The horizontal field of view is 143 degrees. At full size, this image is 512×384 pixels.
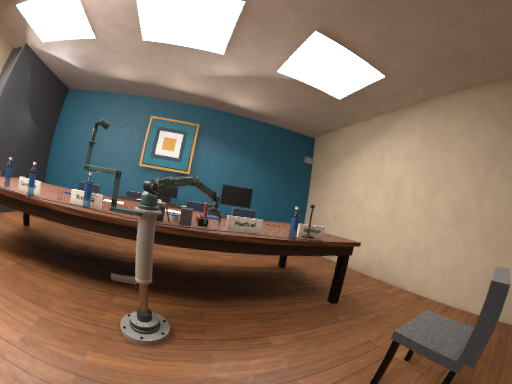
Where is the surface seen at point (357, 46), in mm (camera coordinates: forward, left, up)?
(1920, -1287, 1845)

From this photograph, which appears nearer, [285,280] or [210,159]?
[285,280]

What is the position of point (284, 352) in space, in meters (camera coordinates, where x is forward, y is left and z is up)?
(1.171, -0.208, -1.173)

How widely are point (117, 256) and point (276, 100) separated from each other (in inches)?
156.78

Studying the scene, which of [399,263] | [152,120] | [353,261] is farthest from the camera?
[152,120]

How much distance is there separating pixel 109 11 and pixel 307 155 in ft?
18.358

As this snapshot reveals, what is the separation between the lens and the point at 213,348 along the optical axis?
1122 mm

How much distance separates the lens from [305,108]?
4041 mm

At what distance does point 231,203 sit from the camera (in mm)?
3060

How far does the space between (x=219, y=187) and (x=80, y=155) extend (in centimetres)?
366.3

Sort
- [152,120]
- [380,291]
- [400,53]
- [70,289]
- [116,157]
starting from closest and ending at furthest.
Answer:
1. [70,289]
2. [400,53]
3. [380,291]
4. [116,157]
5. [152,120]

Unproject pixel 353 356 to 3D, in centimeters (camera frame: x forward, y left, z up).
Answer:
(108.1, -74.2, -125.1)

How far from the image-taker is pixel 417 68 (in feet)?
6.033

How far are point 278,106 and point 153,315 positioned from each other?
4.263 m

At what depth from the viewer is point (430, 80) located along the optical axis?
6.315ft

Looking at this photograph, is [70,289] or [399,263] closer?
[70,289]

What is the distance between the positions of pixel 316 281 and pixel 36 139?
642.1 centimetres

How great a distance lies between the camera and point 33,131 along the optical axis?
2.427 metres

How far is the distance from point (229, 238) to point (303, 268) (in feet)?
7.836

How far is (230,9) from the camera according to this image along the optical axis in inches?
66.08

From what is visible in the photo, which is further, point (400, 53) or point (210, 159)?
point (210, 159)

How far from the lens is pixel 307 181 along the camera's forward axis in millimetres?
5678

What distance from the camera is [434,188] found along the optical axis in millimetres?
2292
